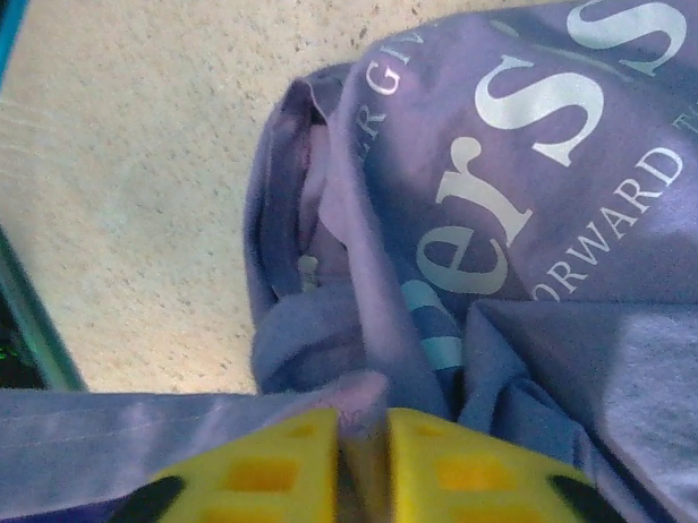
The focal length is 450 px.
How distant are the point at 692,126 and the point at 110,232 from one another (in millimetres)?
335

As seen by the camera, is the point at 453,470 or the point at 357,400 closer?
the point at 453,470

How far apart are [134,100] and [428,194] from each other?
0.881ft

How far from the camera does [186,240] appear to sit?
0.896 feet

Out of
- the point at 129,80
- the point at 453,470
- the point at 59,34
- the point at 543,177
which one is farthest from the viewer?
the point at 59,34

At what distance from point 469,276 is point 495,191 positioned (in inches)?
1.14

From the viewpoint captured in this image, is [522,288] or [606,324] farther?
[522,288]

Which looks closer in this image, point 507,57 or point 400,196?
point 507,57

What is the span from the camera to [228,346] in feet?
0.807

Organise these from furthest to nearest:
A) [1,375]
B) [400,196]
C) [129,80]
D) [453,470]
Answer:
[1,375] → [129,80] → [400,196] → [453,470]

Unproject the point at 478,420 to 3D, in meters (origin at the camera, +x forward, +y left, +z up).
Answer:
(0.105, -0.031, -0.038)

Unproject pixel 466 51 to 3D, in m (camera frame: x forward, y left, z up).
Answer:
(0.130, -0.035, 0.062)

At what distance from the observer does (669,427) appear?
0.330 feet

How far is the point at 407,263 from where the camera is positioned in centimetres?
14.5

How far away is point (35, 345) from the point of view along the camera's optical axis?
36.7cm

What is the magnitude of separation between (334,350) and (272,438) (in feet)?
0.231

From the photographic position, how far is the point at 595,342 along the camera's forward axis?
11.1 cm

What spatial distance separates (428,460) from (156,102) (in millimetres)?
307

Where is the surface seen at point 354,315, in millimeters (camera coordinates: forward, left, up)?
(146, -2, -18)

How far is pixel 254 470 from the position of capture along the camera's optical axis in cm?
7.2

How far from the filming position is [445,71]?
0.131m

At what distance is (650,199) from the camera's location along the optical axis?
10.6 cm

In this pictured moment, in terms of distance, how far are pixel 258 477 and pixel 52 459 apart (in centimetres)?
6.0
